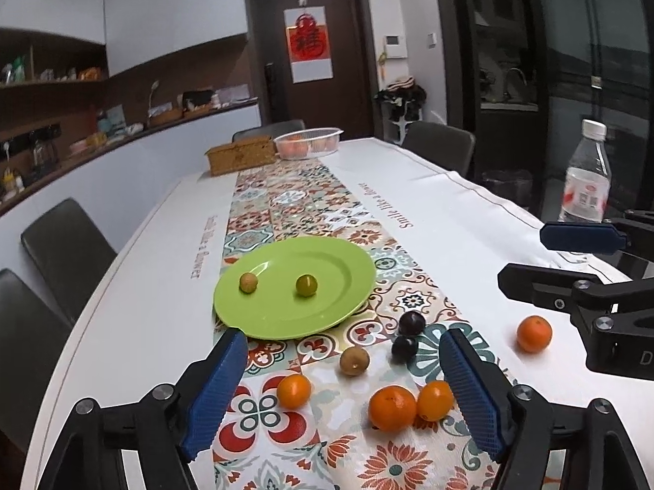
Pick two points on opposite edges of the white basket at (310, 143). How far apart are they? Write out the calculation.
Actual span ≈ 24.0 cm
Edges: (276, 148), (339, 139)
Span in pixels = √((339 - 276)² + (148 - 139)²) = 64 px
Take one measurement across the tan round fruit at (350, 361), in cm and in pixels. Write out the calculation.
Actual span ≈ 2.8 cm
Edges: (339, 361), (369, 361)
Span in pixels = 369 - 339 = 30 px
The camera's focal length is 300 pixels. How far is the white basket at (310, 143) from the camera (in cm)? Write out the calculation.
Depth = focal length × actual span / span in pixels = 300 × 24.0 / 64 = 112.5 cm
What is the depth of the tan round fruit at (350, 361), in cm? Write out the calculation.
Depth = focal length × actual span / span in pixels = 300 × 2.8 / 30 = 28.0 cm
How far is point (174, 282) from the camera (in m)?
0.458
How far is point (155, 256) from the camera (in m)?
0.552
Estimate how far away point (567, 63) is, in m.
0.980
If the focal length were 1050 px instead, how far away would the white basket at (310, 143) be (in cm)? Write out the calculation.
Depth = focal length × actual span / span in pixels = 1050 × 24.0 / 64 = 393.8 cm
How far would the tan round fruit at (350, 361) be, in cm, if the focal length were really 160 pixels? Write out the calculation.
Depth = focal length × actual span / span in pixels = 160 × 2.8 / 30 = 14.9 cm
